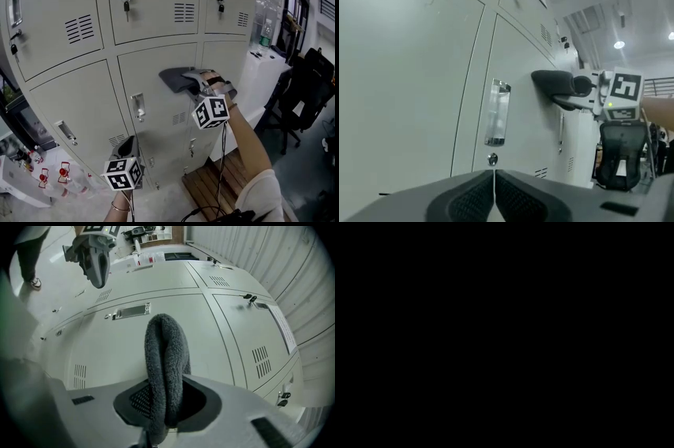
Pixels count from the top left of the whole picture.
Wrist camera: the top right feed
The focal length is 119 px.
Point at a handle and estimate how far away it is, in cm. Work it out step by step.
Pixel: (496, 112)
Edge pixels: (494, 145), (501, 81)
Apparent span = sqrt((501 - 494)^2 + (145 - 81)^2) = 64 px
Actual span ≈ 10.8 cm
Depth = focal length * actual span / apparent span = 119 * 10.8 / 64 = 20.1 cm
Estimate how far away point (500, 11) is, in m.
0.211
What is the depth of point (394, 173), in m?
0.098
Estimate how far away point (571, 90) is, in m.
0.227
